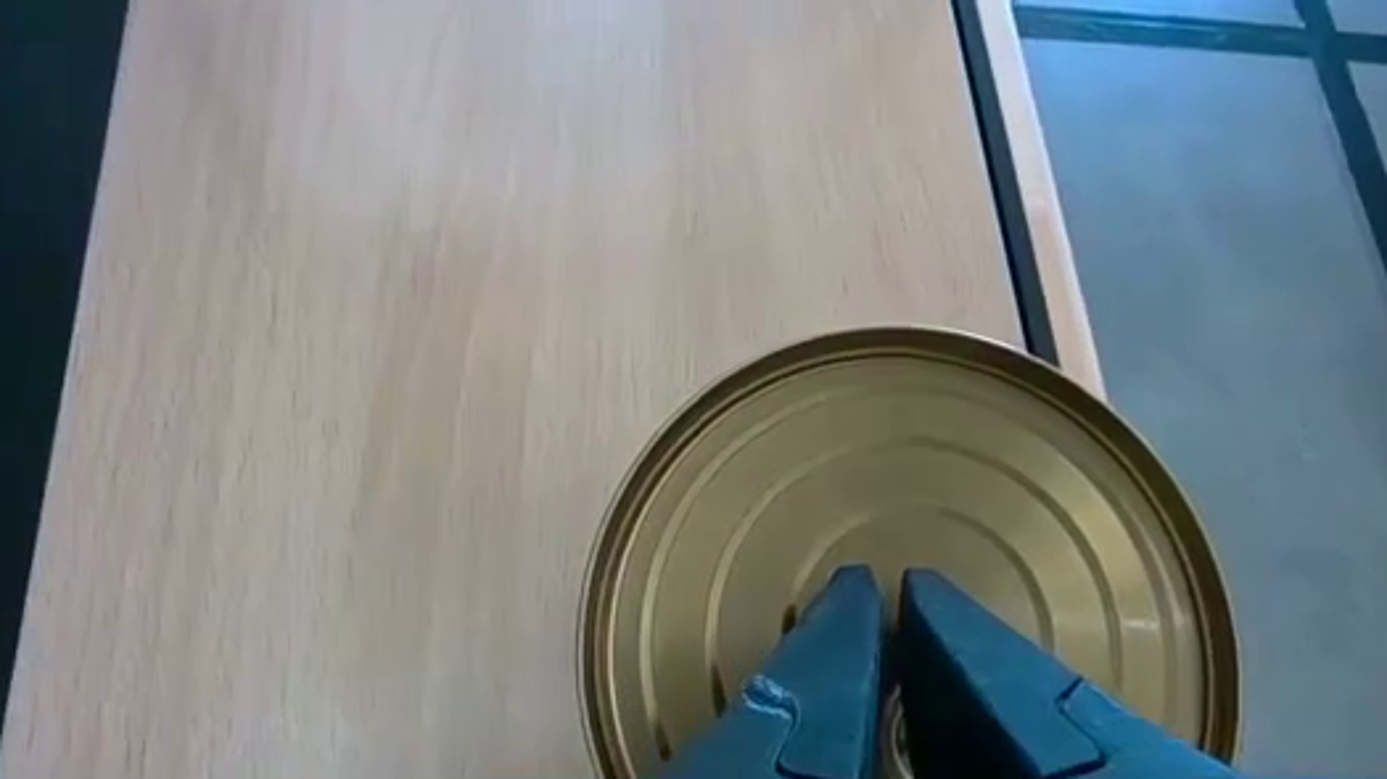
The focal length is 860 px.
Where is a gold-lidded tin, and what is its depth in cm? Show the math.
Location: (894, 450)
Edge pixels: (591, 566), (1203, 534)
Apparent span = √((1203 − 591)² + (566 − 534)²) = 613 px
Actual span ≈ 8.3 cm
Distance = focal length × actual span ÷ apparent span = 860 × 8.3 ÷ 613 = 11.6 cm
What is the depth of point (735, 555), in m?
0.11
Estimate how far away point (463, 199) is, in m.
0.20
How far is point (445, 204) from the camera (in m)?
0.20
